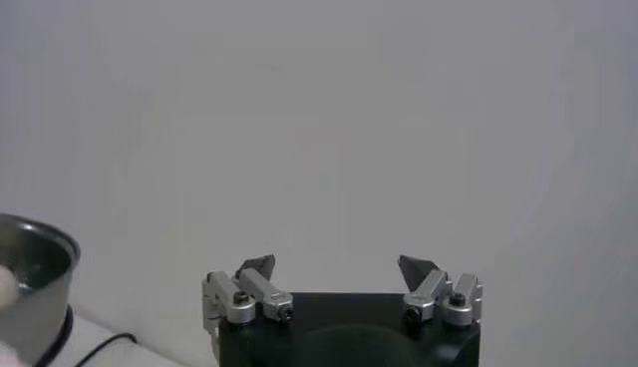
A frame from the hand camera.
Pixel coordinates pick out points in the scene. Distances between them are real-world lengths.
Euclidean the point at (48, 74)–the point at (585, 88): 0.828 m.
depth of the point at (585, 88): 0.336 m.
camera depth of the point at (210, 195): 0.479 m.
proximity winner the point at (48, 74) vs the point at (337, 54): The point at (337, 54).
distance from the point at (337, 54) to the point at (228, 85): 0.162 m.
